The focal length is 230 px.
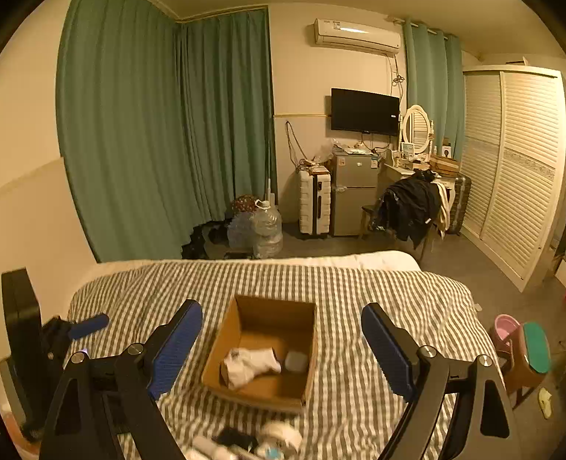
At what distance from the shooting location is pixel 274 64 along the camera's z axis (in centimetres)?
176.3

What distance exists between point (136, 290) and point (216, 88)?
6.808 ft

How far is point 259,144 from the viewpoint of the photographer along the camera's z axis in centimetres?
213.9

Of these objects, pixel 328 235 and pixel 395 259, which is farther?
pixel 328 235

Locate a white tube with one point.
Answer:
(213, 450)

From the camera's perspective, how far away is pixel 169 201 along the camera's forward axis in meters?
1.934

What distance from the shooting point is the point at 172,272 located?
0.691 m

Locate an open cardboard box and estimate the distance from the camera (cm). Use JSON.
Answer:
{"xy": [224, 348], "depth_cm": 40.8}

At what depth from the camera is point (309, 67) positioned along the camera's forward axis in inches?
70.00

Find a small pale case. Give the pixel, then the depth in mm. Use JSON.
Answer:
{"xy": [295, 361], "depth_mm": 427}

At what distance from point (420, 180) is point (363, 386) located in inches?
53.01

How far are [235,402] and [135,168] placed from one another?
5.294 feet

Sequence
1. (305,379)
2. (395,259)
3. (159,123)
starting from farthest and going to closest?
(159,123), (395,259), (305,379)

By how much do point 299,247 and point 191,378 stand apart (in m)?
1.676

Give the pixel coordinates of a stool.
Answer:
(529,357)

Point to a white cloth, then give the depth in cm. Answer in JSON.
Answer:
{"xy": [250, 366], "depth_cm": 39.5}

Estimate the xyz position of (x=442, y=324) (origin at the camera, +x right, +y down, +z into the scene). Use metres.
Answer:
(0.441, 0.251, 0.468)

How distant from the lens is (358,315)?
54.9cm

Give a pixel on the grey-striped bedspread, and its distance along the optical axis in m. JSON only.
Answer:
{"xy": [375, 288], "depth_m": 0.624}

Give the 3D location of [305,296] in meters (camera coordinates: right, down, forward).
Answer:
(0.064, 0.184, 0.614)

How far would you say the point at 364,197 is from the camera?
2035mm

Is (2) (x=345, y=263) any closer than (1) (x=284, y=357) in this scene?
No

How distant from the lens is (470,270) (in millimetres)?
1573
